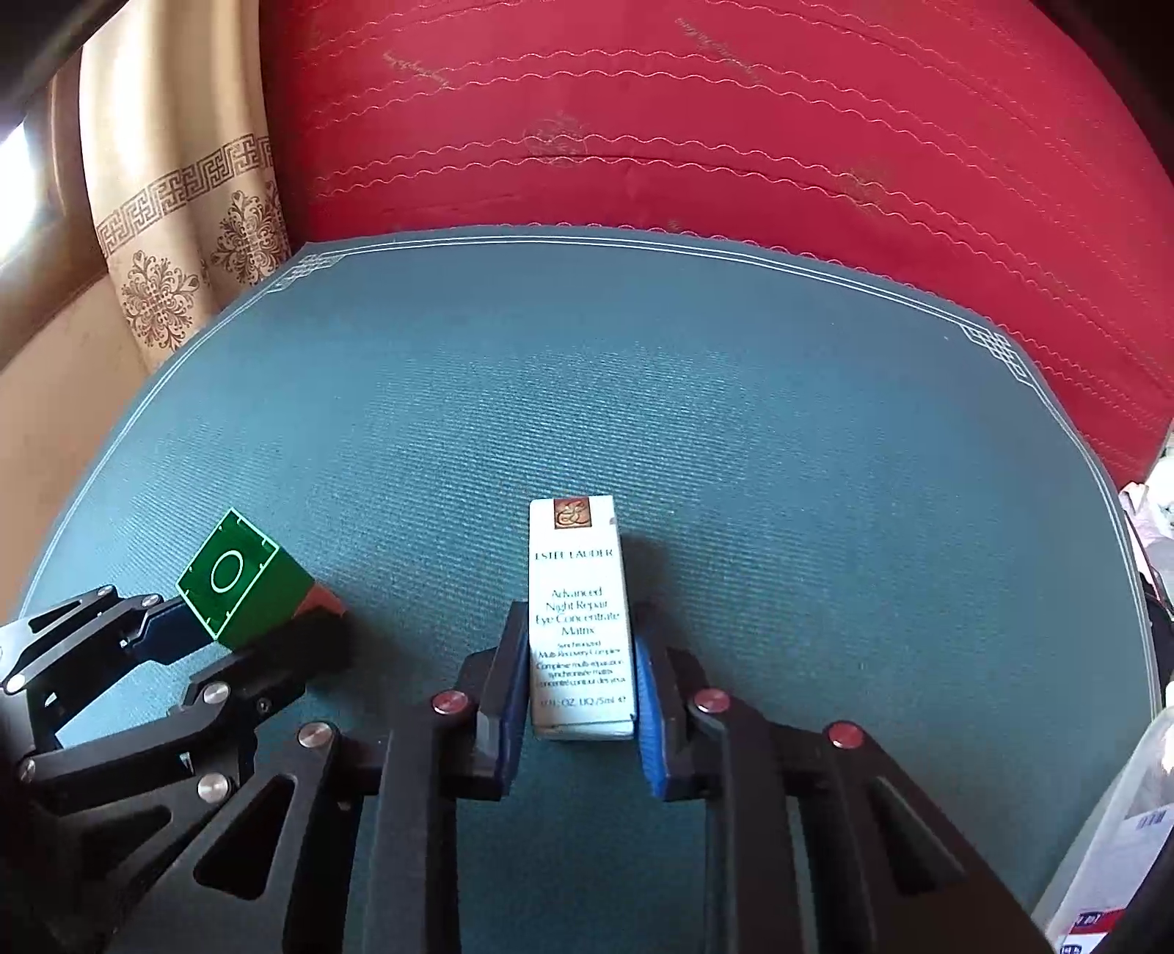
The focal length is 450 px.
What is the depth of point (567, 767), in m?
0.101
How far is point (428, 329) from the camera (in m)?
0.235
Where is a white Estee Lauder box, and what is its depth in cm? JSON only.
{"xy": [580, 641], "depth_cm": 10.1}
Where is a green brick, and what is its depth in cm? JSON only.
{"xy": [242, 584], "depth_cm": 9.4}
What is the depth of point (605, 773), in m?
0.100
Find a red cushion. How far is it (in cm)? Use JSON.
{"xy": [690, 127], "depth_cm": 30.6}
